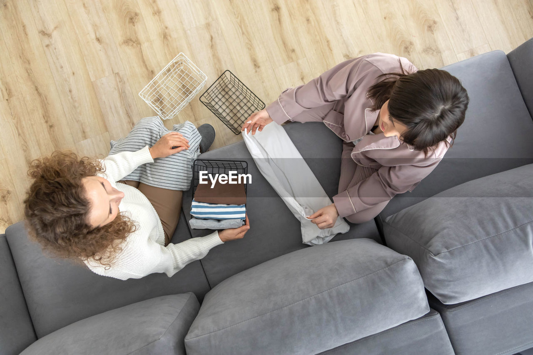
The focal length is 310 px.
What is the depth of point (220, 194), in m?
1.269
